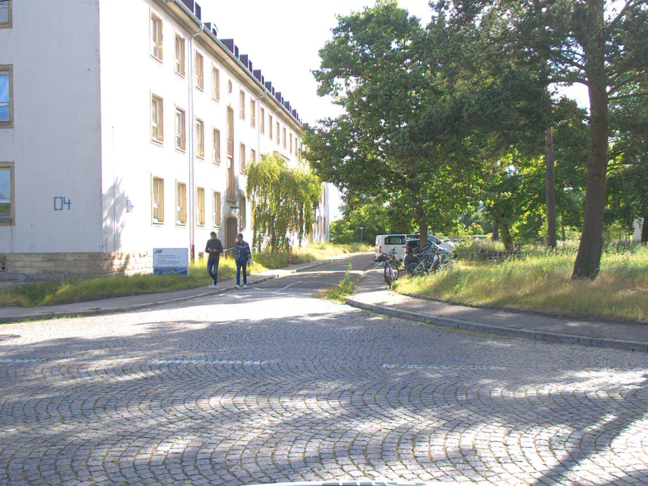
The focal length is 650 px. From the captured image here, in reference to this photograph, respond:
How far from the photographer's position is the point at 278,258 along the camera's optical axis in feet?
124

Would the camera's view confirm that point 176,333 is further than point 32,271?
No

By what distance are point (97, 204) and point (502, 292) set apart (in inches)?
616

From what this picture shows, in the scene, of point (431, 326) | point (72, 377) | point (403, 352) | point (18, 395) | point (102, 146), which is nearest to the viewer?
point (18, 395)

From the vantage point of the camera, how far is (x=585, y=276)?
18.5 meters

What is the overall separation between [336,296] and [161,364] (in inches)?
407

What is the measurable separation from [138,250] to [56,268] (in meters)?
3.62

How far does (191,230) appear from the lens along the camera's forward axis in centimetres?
3370

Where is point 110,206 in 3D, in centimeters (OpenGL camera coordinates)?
(-800, 131, -2470)

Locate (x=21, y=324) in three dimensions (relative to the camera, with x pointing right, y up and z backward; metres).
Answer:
(-6.30, -1.61, -13.76)

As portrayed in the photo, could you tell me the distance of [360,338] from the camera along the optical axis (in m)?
10.3

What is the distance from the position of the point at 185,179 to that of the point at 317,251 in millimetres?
29267

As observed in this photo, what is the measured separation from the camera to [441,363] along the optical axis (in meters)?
8.09

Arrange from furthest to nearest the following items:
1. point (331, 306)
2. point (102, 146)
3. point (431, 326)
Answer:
point (102, 146) → point (331, 306) → point (431, 326)

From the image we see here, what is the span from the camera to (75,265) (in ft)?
79.7

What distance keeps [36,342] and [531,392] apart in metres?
7.70

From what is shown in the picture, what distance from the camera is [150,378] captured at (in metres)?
7.28

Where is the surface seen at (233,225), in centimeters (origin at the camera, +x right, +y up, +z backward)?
(-579, 107, -4214)

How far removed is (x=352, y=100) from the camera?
3072 centimetres

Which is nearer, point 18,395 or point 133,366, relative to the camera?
point 18,395

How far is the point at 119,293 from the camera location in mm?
20549

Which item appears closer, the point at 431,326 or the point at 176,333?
the point at 176,333

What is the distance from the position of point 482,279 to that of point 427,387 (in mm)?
12090
